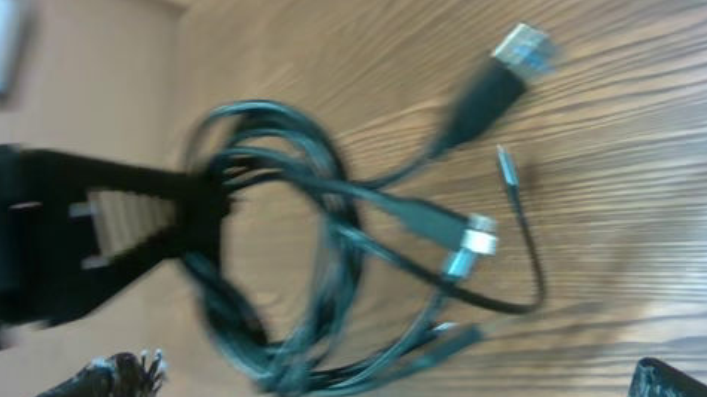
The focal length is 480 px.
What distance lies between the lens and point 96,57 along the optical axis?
92.1cm

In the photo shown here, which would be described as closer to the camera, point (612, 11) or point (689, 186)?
point (689, 186)

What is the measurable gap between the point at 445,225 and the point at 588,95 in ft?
0.623

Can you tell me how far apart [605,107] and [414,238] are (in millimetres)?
178

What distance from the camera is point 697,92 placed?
243mm

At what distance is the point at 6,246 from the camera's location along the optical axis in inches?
6.63

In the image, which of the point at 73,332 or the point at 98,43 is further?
the point at 98,43

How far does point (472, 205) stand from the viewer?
35.5 cm

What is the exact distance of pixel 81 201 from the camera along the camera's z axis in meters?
0.191

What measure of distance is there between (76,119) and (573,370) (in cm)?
90.2

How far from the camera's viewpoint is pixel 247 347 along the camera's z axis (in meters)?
0.230

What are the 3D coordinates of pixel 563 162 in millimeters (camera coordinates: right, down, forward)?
(135, -23, 300)

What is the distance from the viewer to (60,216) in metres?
0.185

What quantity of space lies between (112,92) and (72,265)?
846mm

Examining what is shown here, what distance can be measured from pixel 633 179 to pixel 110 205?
265mm

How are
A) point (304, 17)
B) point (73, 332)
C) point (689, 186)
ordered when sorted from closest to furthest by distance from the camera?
point (689, 186) < point (304, 17) < point (73, 332)

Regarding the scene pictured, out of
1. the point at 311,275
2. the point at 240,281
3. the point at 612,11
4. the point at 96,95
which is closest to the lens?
the point at 612,11

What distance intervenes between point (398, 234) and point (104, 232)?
25.7cm

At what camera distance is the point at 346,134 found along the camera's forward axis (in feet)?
1.625

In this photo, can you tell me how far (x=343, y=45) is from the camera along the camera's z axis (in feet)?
1.703

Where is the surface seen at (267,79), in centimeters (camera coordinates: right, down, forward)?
(-11.2, -15.7, 65.2)

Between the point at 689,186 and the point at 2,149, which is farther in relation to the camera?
the point at 689,186

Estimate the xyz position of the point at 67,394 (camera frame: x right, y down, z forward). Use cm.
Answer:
(-4.3, 3.0, 7.6)
